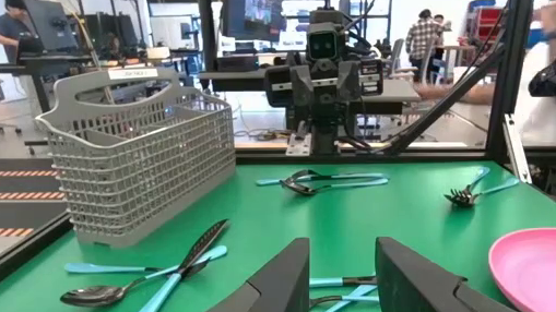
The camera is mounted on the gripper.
Sliding a ruler held flat across the picture from its bottom edge upward, which of the dark blade located at (212, 232) or the spoon located at (98, 296) does the ruler reach first?
A: the spoon B: the dark blade
Answer: A
With pixel rows counted downward from the top edge, which has the larger row number, the spoon located at (98, 296) or the dark blade located at (212, 232)?
A: the dark blade B: the spoon
Answer: B
If you cut the photo vertically between the dark blade located at (212, 232) and the spoon located at (98, 296), would the spoon located at (98, 296) be on the right-hand piece?
A: yes B: no
Answer: B
Suppose the spoon located at (98, 296) is centered in the frame; which way should the camera turn to center the dark blade located at (212, 232) instead, right or left?
A: right B: left
Answer: A
